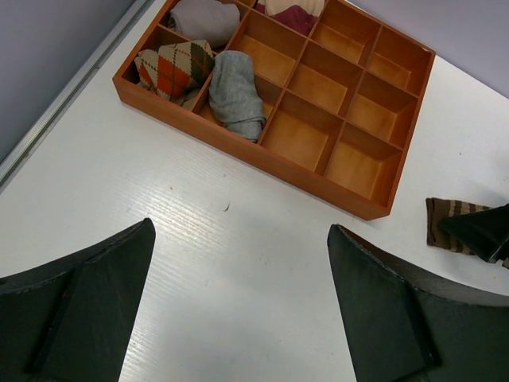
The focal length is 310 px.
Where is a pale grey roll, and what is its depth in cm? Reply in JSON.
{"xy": [235, 103], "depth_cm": 35.3}
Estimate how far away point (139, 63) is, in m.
0.34
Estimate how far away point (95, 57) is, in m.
0.39
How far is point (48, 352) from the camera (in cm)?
7.4
